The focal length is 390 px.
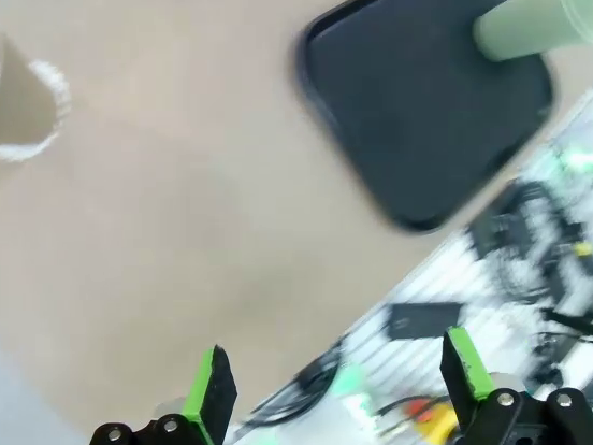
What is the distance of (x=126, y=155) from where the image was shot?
0.344 metres

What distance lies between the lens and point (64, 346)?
34.1 cm

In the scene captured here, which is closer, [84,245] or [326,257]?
[84,245]

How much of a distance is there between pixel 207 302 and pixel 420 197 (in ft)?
0.845

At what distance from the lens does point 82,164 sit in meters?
0.334

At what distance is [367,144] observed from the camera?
399 millimetres

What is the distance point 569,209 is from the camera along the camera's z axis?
681mm

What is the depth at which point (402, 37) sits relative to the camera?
394 mm

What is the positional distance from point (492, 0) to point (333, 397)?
24.06 inches

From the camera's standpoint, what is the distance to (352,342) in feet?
1.905

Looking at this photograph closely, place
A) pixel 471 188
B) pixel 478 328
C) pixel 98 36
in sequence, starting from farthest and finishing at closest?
pixel 478 328, pixel 471 188, pixel 98 36

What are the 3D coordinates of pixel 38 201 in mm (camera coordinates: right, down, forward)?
(-254, -22, 324)

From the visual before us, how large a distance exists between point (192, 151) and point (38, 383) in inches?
12.02

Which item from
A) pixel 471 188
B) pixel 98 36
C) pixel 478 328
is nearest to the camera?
pixel 98 36

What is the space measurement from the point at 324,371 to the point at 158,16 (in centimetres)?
50.9

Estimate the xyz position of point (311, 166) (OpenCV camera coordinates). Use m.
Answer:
(0.014, -0.057, 0.390)

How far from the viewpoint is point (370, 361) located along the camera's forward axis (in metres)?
0.592

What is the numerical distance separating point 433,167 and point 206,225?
0.258 m

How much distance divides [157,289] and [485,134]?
16.44 inches

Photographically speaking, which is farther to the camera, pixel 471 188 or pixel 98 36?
pixel 471 188

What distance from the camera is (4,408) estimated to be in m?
0.330

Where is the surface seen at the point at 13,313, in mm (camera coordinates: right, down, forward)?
(-297, 92, 323)

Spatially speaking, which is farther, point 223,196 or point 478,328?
point 478,328
